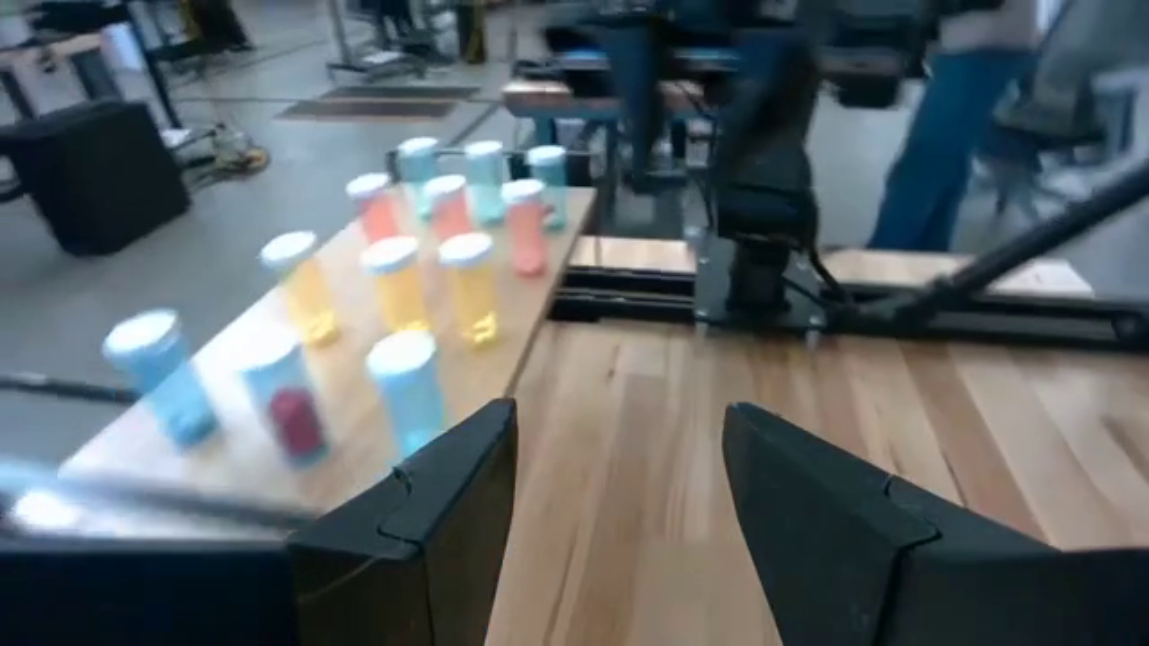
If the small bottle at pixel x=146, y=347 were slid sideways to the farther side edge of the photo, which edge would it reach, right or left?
right
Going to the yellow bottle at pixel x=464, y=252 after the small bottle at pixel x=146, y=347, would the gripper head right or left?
right
